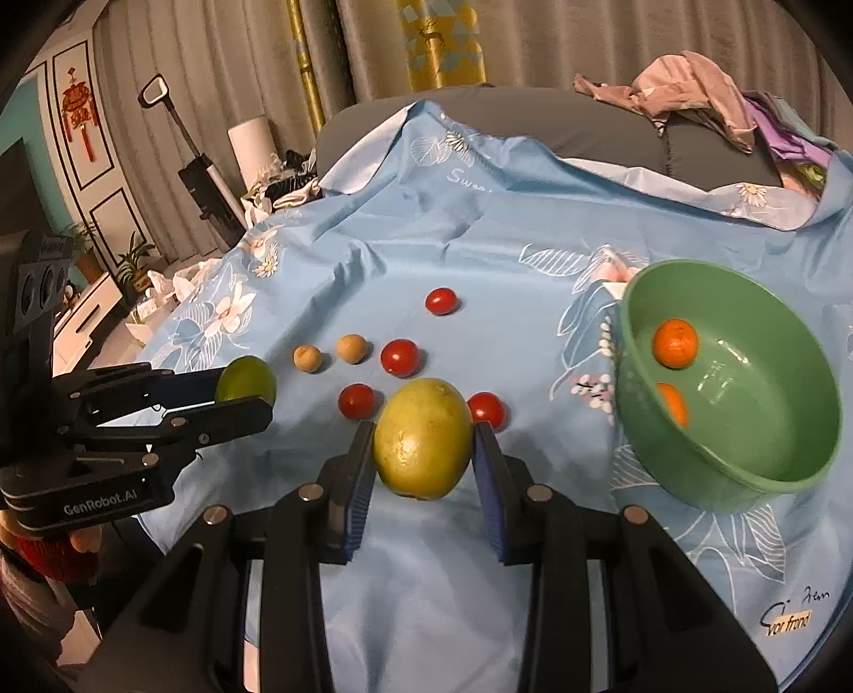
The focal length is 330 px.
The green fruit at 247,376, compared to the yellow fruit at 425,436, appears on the left side in the image.
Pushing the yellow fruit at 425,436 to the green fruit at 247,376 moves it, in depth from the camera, farther
